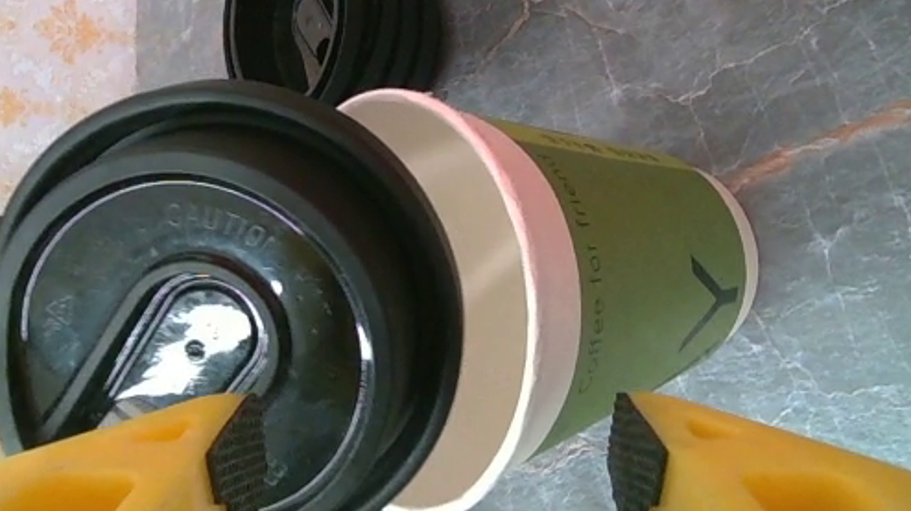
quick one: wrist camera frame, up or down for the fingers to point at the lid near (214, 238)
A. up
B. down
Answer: A. up
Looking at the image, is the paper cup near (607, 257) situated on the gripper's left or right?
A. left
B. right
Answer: B. right
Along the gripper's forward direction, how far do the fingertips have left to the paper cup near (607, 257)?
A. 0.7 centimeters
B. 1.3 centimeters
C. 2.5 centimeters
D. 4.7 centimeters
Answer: D. 4.7 centimeters
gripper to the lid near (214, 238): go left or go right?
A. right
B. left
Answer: B. left
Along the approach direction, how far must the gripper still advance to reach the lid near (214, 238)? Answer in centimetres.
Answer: 2.6 centimeters
